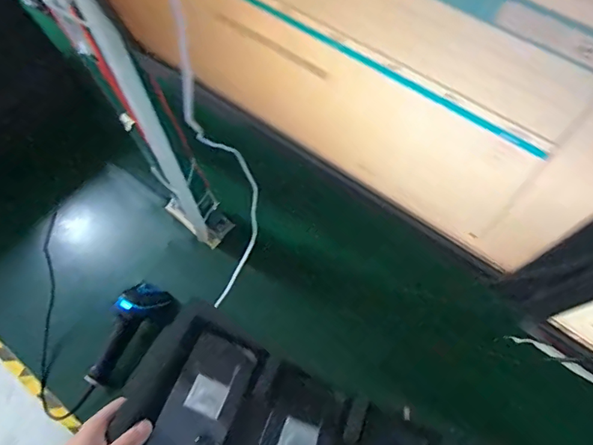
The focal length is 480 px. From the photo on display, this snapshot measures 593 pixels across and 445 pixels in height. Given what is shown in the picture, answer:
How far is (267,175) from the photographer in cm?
66.9

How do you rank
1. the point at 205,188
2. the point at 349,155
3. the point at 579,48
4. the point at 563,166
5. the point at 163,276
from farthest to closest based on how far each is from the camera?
the point at 163,276 > the point at 205,188 > the point at 349,155 > the point at 563,166 > the point at 579,48

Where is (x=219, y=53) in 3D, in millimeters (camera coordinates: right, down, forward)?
(-65, -144, 404)

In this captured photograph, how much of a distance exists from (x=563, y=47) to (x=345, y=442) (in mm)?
516

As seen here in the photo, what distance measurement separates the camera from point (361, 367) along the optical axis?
0.59 m

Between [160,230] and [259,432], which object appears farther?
[160,230]

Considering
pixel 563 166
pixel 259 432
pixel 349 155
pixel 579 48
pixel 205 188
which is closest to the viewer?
pixel 579 48

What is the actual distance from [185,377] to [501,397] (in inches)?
14.63

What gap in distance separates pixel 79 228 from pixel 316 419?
55.0 centimetres

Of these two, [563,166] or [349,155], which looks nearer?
[563,166]

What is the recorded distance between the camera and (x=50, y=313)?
2.573 feet

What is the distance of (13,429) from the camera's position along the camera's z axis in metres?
1.42

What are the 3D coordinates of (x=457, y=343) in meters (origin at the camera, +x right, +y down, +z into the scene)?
(0.195, 0.146, 0.577)

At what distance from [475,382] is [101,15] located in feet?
1.84

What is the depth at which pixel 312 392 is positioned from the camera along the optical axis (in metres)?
0.57

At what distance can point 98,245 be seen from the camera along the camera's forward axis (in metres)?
0.83

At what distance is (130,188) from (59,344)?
29.6 centimetres

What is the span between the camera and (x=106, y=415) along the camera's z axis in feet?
1.68

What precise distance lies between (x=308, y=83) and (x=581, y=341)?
30.2 cm

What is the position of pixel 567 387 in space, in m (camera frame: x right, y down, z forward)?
(0.304, 0.185, 0.535)

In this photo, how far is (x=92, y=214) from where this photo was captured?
2.826ft

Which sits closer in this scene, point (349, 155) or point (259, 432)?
point (349, 155)

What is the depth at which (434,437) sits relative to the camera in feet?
1.85
